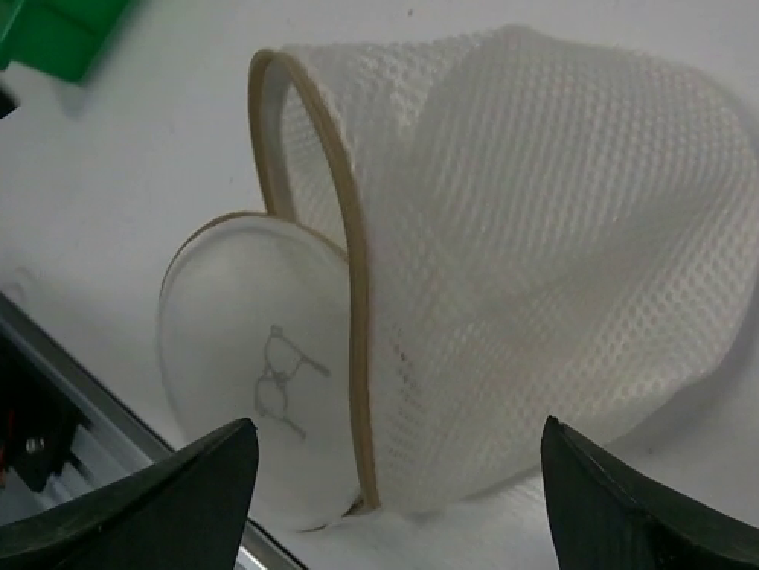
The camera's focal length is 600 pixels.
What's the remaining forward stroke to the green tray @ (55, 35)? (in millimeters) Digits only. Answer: 365
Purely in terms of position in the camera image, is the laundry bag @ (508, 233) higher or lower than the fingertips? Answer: higher
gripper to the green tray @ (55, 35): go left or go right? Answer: left
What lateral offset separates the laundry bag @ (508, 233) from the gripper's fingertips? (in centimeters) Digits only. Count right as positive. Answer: 3.2
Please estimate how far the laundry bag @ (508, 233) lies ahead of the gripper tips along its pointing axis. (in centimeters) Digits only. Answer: 6.2
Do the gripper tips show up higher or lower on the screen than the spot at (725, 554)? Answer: higher
